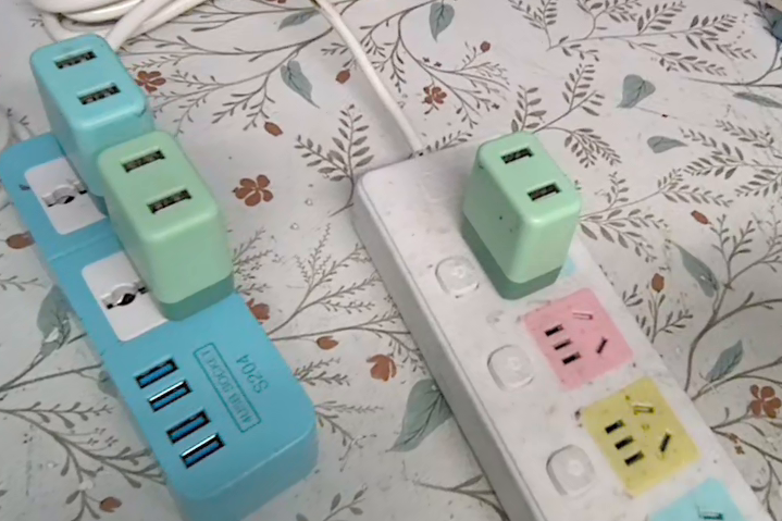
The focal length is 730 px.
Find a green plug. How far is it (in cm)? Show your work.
Position in the image: (160, 206)
Opposite edges: (123, 245), (214, 198)
Size in pixels = sqrt((214 - 123)^2 + (245 - 198)^2) = 102 px
Real size: about 3.1 cm
Depth = focal length * real size / size in pixels = 730 * 3.1 / 102 = 22.2 cm
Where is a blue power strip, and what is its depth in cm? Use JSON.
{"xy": [210, 392], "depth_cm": 24.6}
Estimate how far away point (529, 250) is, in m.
0.261
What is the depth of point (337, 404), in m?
0.285
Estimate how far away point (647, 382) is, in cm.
28.1
